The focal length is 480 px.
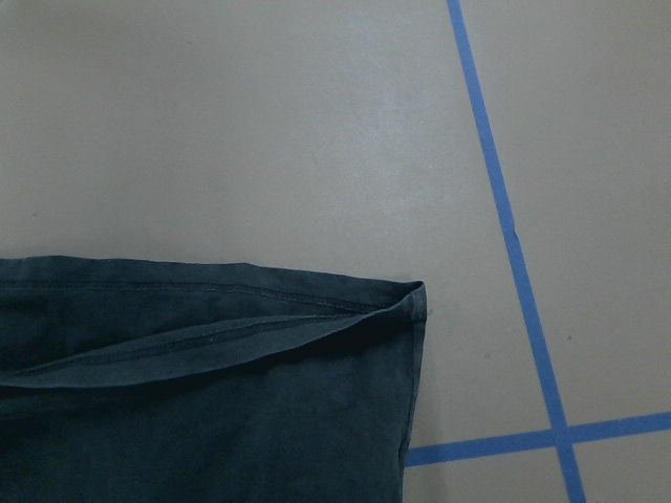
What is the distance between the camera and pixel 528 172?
1.136 ft

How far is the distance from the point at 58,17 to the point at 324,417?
0.373m

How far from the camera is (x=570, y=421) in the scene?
0.956 feet

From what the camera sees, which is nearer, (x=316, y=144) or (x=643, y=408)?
(x=643, y=408)

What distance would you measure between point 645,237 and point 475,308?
13.1 centimetres

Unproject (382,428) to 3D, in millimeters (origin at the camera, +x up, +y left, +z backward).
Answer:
(-106, -27, -287)

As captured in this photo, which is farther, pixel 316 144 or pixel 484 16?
pixel 484 16

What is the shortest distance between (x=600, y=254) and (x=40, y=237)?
1.243 feet

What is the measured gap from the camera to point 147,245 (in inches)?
12.89

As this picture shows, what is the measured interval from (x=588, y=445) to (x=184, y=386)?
244 mm

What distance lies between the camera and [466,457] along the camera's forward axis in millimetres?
285

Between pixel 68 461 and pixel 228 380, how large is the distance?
10.1 centimetres

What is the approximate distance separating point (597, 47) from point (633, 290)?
0.198 meters

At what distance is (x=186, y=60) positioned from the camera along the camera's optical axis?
37.6cm

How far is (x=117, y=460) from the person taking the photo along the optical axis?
28.1 cm

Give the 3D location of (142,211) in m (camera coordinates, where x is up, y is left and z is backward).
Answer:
(0.027, 0.135, -0.335)

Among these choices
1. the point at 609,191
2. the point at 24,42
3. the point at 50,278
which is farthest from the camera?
the point at 24,42

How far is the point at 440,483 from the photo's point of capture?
28.0cm

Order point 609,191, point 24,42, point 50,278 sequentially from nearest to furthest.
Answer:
point 50,278, point 609,191, point 24,42

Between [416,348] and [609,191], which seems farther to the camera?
[609,191]

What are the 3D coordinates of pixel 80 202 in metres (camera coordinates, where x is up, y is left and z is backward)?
(0.033, 0.178, -0.337)

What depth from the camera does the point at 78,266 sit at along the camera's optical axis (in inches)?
12.51

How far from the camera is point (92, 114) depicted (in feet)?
1.178
